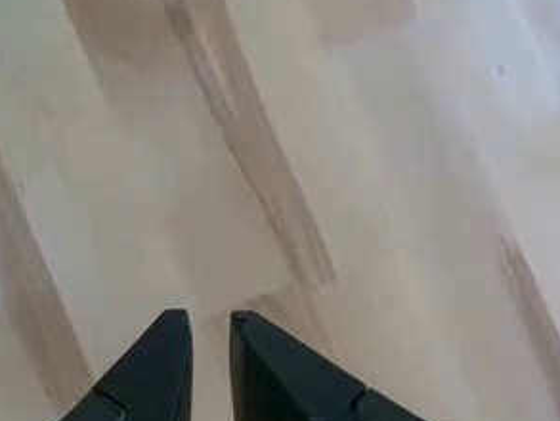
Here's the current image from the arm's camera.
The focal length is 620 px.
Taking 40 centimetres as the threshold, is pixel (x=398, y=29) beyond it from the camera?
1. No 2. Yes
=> 1
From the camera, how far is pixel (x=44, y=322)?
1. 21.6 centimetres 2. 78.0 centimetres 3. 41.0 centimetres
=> 1
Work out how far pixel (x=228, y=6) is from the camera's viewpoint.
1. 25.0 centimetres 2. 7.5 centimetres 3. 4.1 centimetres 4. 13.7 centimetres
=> 1
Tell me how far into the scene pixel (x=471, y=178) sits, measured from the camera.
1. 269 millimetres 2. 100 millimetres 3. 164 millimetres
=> 1
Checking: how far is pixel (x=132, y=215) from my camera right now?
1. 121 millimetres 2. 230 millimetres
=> 2
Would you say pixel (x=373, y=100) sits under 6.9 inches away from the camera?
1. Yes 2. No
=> 2
